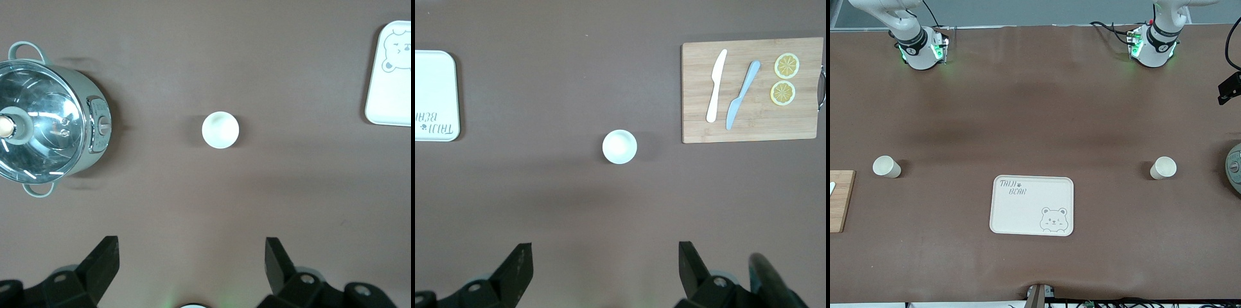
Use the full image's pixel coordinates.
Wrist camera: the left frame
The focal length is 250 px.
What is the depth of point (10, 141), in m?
0.451
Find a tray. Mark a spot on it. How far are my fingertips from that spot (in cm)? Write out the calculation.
Where the fingertips would meet: at (191, 251), depth ≈ 16.4 cm
Tray: at (391, 70), depth ≈ 55.4 cm
Forward = object depth - fingertip depth = 55.4 - 16.4 = 39.0 cm
Right of the fingertips ≈ 42.5 cm
Down from the fingertips ≈ -25.6 cm
Straight-line distance = sqrt(forward^2 + right^2 + down^2) = sqrt(39.0^2 + 42.5^2 + (-25.6)^2) = 63.1 cm
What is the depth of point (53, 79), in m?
0.494
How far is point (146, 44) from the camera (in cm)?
57.0
